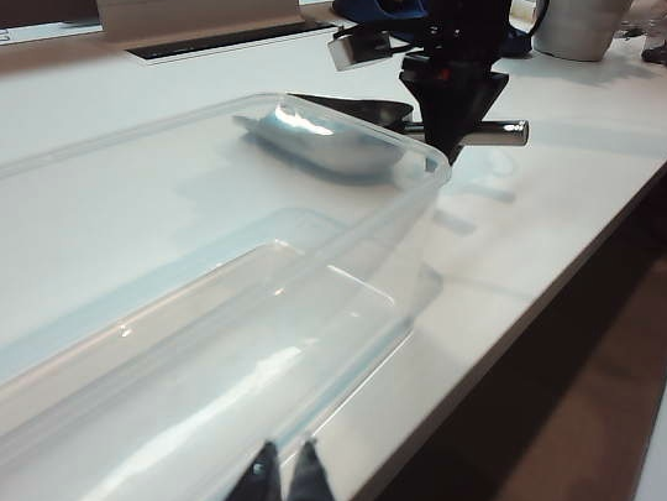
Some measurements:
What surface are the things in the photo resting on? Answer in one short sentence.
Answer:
They are resting on a white tabletop.
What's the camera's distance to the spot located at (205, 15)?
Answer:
803mm
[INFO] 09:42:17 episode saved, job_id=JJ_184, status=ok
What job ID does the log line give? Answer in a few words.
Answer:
JJ_184
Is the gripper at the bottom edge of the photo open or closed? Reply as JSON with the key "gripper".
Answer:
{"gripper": "closed"}
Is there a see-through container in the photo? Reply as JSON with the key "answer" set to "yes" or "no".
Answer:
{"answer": "yes"}
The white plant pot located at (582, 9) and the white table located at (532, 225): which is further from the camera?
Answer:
The white plant pot
